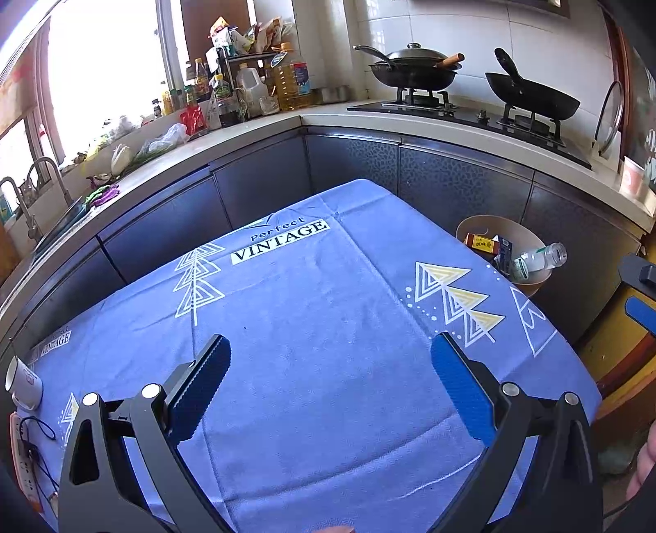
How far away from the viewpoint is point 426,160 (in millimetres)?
607

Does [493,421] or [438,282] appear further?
[438,282]

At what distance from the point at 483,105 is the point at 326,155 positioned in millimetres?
708

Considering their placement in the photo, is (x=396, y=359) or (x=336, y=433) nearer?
(x=336, y=433)

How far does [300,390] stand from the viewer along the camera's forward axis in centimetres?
23.6

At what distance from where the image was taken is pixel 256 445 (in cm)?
19.6

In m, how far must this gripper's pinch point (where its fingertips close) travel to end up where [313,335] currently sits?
0.16

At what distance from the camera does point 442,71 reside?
55.5 centimetres

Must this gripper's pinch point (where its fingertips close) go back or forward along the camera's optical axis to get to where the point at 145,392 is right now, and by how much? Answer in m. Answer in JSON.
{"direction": "back", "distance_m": 0.069}

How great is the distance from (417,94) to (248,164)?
0.69 metres

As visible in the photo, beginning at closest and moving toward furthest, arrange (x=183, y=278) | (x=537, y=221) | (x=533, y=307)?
(x=533, y=307) → (x=183, y=278) → (x=537, y=221)

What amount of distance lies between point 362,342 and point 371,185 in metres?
0.34

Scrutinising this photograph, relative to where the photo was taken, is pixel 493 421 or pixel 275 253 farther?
pixel 275 253

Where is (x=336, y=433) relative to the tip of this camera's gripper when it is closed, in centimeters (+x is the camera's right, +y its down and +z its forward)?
(0.7, 12.0, 7.1)

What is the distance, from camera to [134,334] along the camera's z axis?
30.4cm

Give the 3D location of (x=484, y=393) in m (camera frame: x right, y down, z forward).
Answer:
(0.051, 0.041, 0.064)

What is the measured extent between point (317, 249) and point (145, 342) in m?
0.31

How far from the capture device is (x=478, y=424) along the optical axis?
0.06 meters

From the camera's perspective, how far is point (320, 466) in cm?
18.0

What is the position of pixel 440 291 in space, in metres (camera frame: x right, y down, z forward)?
(0.142, 0.029, 0.300)

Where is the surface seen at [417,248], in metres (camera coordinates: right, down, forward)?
(0.130, -0.030, 0.360)

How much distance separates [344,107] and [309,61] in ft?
1.48

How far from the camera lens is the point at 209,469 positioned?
0.17 metres

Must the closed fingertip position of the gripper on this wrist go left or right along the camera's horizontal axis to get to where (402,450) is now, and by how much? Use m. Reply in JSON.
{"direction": "right", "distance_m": 0.067}

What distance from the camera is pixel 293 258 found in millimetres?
380

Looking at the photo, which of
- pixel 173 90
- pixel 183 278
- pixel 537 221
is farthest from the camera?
pixel 173 90

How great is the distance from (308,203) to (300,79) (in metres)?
0.79
